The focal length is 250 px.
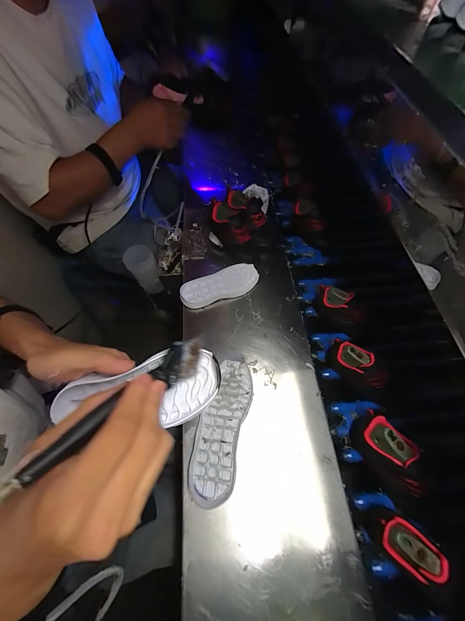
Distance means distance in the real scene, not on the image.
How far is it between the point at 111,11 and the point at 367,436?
1.641 metres

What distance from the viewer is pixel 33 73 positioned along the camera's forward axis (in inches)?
18.20

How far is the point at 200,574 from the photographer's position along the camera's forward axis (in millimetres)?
327

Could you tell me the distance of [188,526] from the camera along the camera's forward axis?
1.138 feet

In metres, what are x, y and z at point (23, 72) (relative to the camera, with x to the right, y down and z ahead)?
(-0.380, -0.432, 0.448)

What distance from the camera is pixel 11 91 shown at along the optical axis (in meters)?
0.435

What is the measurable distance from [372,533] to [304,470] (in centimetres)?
13.2

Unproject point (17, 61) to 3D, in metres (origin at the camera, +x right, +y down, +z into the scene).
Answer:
(-0.382, -0.443, 0.439)

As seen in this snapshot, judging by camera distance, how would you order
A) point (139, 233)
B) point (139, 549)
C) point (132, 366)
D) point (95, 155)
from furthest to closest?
point (139, 233), point (95, 155), point (139, 549), point (132, 366)

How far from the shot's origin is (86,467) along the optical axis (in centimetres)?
13.6

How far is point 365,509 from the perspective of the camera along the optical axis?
15.32 inches

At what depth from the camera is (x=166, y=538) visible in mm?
459

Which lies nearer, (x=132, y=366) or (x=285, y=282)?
(x=132, y=366)

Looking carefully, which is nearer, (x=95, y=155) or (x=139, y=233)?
(x=95, y=155)

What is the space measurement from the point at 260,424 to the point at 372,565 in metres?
0.245

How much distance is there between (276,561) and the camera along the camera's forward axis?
0.329 meters

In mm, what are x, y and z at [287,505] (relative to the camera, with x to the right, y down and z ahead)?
(81, 286, 363)

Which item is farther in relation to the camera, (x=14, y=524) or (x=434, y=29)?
(x=434, y=29)

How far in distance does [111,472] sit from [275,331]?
391mm

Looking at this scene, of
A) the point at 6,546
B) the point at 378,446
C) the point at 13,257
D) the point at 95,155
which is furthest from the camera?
the point at 13,257

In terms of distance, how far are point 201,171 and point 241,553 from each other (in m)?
0.860

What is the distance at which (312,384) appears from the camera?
44.3 centimetres

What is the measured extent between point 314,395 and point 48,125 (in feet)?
2.414
